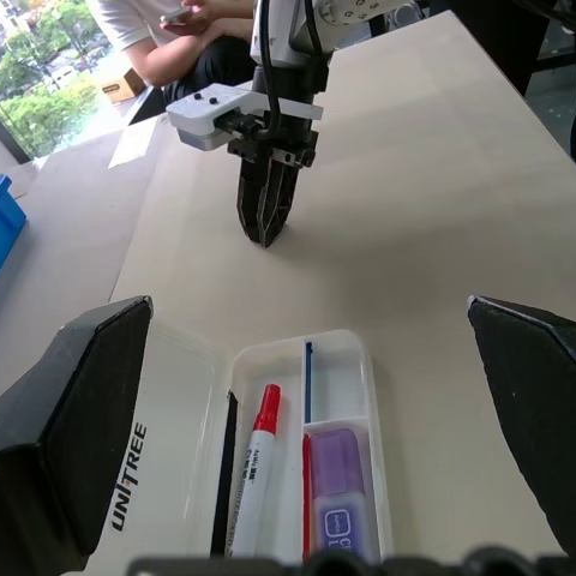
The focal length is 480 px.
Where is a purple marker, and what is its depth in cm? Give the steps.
Pixel: (340, 507)
Edge pixels: (314, 501), (363, 493)
Apparent size = √((363 − 314)² + (501 − 493)²) = 50 px
Actual size ≈ 2.4 cm
Distance = focal length × actual size ÷ apparent size = 480 × 2.4 ÷ 50 = 23.0 cm
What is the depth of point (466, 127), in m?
0.41
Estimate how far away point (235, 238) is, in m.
0.42
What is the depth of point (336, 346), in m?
0.30
